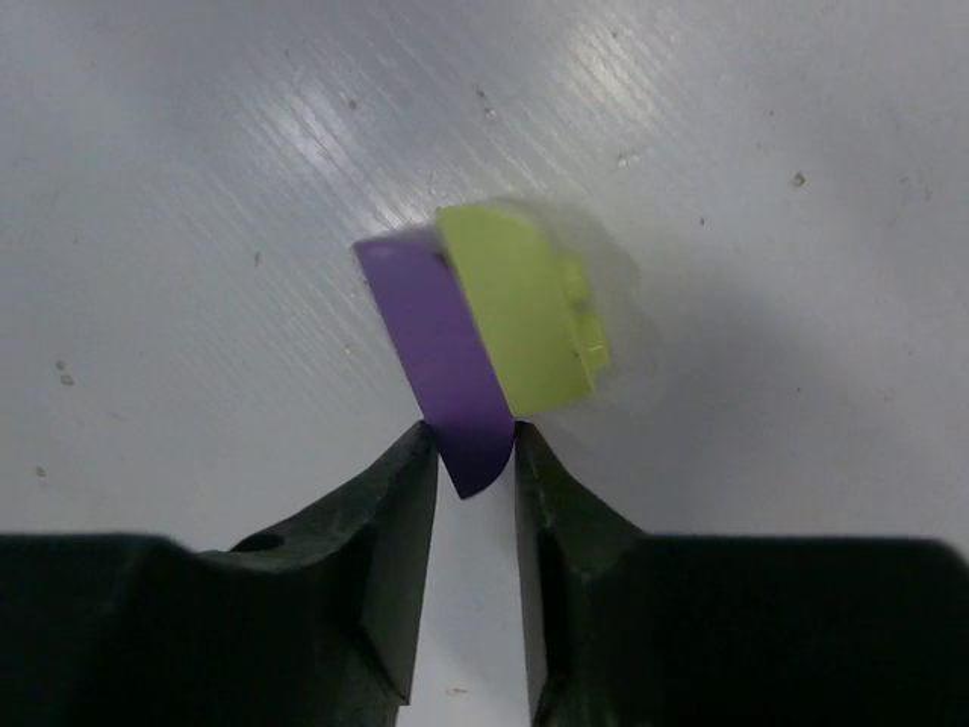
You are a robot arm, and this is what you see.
Express, in the camera's frame, the shift needed to bring the purple brick @ (445, 356) to the location of the yellow-green brick @ (529, 312): left/right, up/down, forward/back. A rough figure will do.
0.02 m to the right, then 0.01 m up, then 0.01 m back
For grasp planning: is the width of the purple brick @ (445, 356) less than 0.037 m? Return a boolean.
true
